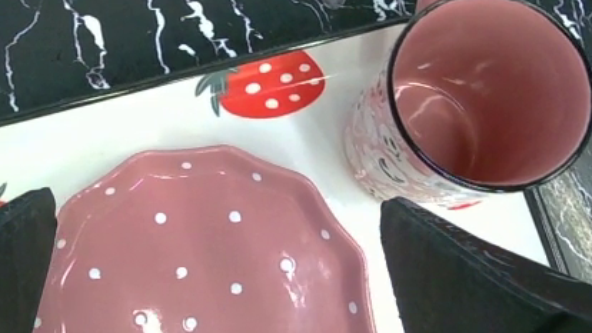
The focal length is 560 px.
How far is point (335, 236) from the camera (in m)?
0.32
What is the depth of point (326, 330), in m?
0.31
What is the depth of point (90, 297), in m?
0.32
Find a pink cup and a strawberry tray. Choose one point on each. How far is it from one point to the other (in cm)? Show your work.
Pink cup: pixel (478, 109), depth ≈ 31.5 cm
Strawberry tray: pixel (278, 107), depth ≈ 35.3 cm
Difference in the image plane ≈ 11.1 cm
Depth difference = 35.3 − 31.5 = 3.8 cm
Total distance = √(difference in the image plane² + depth difference²) = √(11.1² + 3.8²) = 11.7 cm
